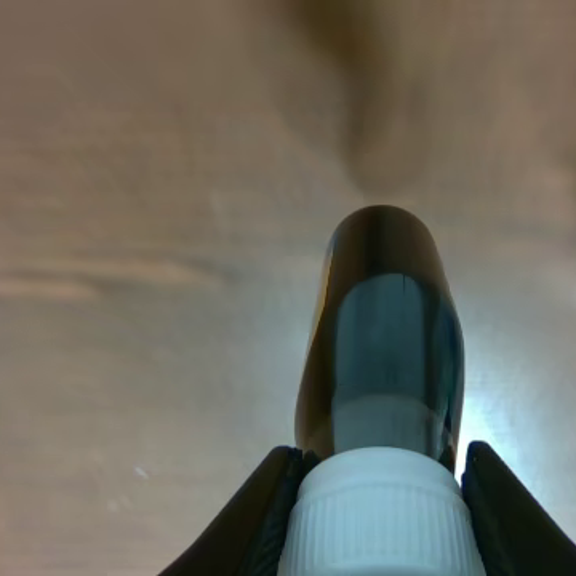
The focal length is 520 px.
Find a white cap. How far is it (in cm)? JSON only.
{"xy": [380, 522], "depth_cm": 6.6}
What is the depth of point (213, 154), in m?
0.235
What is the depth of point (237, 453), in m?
0.279
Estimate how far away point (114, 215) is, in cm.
24.3
